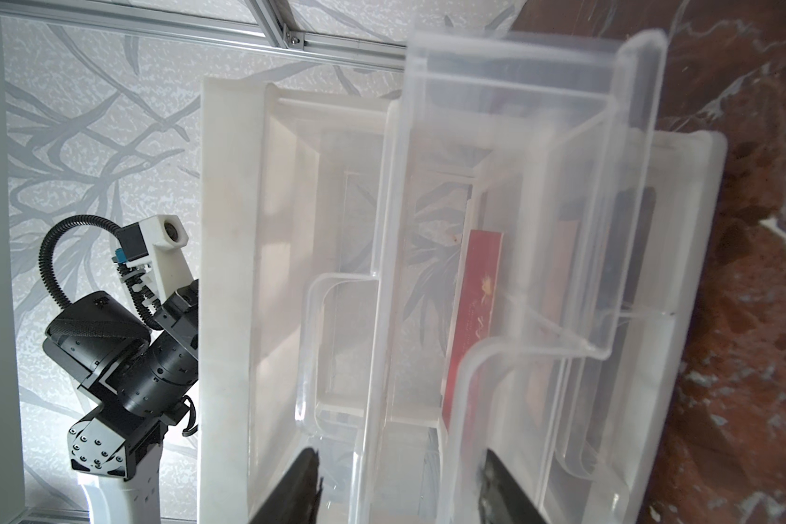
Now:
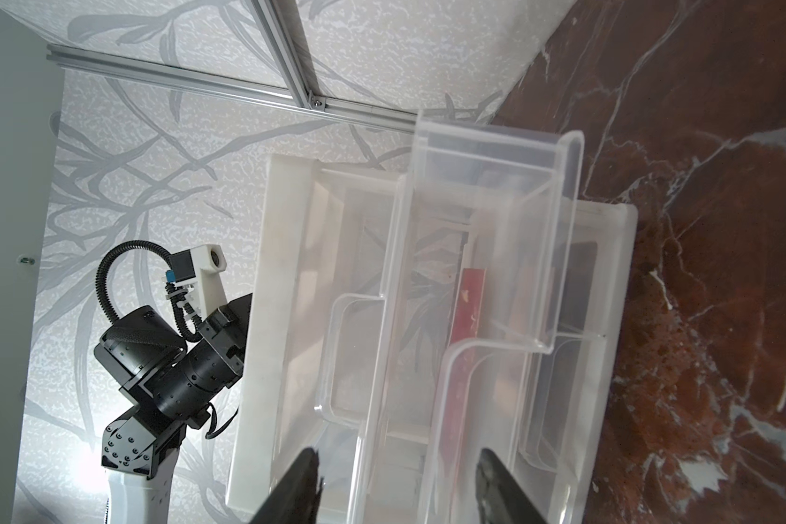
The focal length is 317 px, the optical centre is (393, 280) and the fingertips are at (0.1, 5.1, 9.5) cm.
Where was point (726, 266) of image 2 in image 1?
out of view
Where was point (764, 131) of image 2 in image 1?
out of view
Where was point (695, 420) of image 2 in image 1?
out of view
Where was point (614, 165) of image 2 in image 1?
[694, 65]
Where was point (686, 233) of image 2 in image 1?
out of view
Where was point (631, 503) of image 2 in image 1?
out of view
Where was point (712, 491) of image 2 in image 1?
out of view
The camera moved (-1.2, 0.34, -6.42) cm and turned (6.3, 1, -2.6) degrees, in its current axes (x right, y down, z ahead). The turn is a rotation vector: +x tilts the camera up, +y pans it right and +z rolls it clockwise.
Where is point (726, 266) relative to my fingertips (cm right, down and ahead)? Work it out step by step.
Match in image 1: out of view, so can't triangulate
Depth ~ 15.5 cm
Right of the camera = (x - centre x) * depth / focal length = (726 - 393) * 15.5 / 317 = 16.3 cm
Down from the camera = (y - centre y) * depth / focal length = (266 - 280) * 15.5 / 317 = -0.7 cm
From the fingertips = (right, down, depth) - fingertips = (16.3, -0.7, 15.5) - (0.1, 5.1, 9.5) = (16.2, -5.8, 6.0) cm
Between the fingers? no
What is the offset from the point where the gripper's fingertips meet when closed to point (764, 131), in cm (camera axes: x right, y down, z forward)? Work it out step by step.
Match in image 1: out of view, so can't triangulate
Depth ~ 14.7 cm
Right of the camera ~ 17.3 cm
Down from the camera ~ -6.5 cm
From the fingertips = (right, down, depth) - fingertips = (17.3, -6.5, 14.7) - (0.1, 5.1, 9.5) = (17.2, -11.6, 5.2) cm
Between the fingers? no
